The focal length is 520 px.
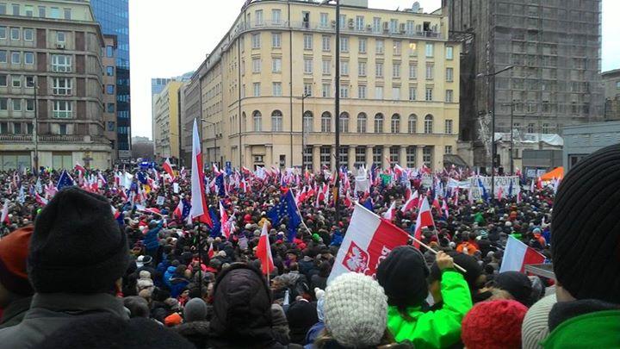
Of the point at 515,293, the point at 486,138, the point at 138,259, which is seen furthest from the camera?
the point at 486,138

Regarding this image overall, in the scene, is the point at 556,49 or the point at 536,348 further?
the point at 556,49

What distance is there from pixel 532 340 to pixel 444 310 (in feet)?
3.89

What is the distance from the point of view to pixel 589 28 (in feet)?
201

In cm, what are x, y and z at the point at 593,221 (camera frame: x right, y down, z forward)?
(71, 12, 131)

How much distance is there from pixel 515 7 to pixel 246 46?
31.3 m

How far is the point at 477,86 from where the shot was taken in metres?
64.7

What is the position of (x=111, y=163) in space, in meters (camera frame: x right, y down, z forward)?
(-29.25, -1.65, 76.56)

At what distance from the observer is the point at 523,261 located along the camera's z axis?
6.80 metres

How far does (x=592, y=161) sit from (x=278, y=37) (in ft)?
198

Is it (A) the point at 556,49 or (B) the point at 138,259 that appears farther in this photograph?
(A) the point at 556,49

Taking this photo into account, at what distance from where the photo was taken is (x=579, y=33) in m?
61.1

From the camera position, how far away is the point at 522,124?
61.1 m

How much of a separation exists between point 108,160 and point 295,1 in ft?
112

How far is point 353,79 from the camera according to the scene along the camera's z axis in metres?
62.5

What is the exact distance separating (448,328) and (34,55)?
7276 cm

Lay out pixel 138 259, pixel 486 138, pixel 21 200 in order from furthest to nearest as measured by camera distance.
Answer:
pixel 486 138
pixel 21 200
pixel 138 259

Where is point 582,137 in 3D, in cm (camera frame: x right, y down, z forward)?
(1898, -258, 3619)

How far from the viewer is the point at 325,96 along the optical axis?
2429 inches

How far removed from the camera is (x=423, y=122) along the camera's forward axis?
214ft

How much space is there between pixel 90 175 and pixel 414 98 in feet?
144

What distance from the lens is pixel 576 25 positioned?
61.1 m

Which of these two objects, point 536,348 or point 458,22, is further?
point 458,22
